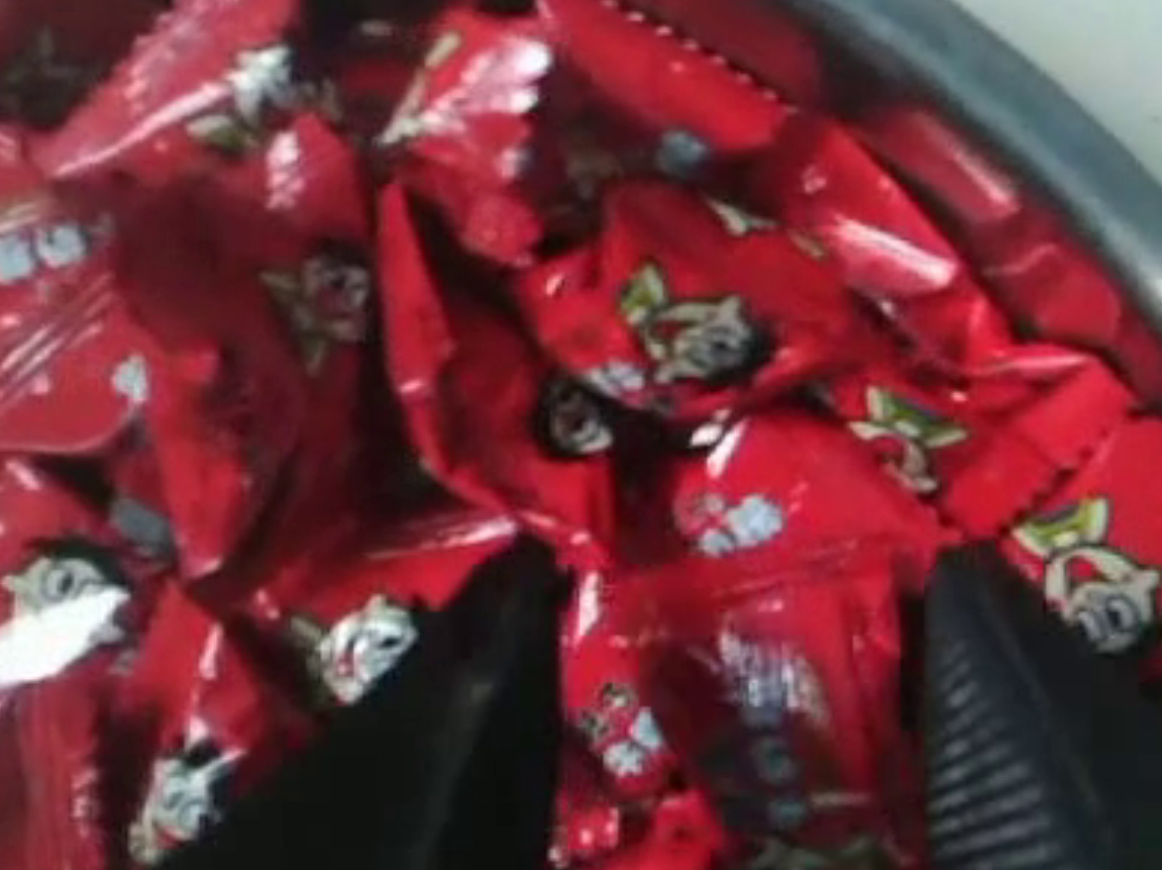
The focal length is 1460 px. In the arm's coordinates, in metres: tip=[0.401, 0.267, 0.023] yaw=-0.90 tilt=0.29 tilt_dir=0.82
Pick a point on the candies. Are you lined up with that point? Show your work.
Candies: pixel (673, 331)
Where the gripper would land: (753, 583)
Gap right in the image ~ -0.008 m
Gap up in the image ~ 0.025 m
Image right, in the arm's axes = (cos(yaw), sin(yaw)) = (cos(-0.90), sin(-0.90)) = (0.622, -0.783)
Image up, in the arm's axes = (-sin(yaw), cos(yaw)) = (0.783, 0.622)
Move = gap right * image right + gap up * image up = -0.008 * (0.622, -0.783) + 0.025 * (0.783, 0.622) = (0.015, 0.022) m
Goal = tip + move = (0.401, 0.267) + (0.015, 0.022) = (0.416, 0.289) m
Length of the move = sqrt(0.015**2 + 0.022**2) = 0.027 m
Lined up (within 0.02 m)? 0.027 >= 0.02, so no
